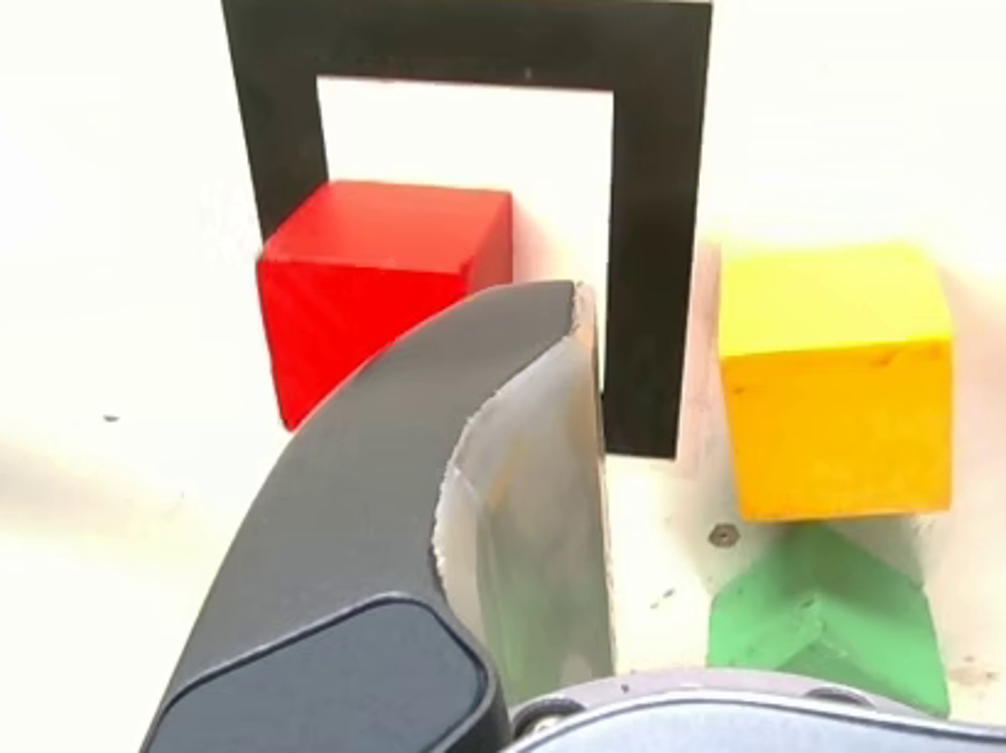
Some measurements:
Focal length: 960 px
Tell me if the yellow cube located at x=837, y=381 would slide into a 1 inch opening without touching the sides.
No.

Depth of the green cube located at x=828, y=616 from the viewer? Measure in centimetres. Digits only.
21.1

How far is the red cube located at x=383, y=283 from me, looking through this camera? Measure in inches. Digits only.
6.8

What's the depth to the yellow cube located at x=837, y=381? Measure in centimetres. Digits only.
17.3

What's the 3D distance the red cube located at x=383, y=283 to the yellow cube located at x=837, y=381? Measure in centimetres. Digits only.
8.4

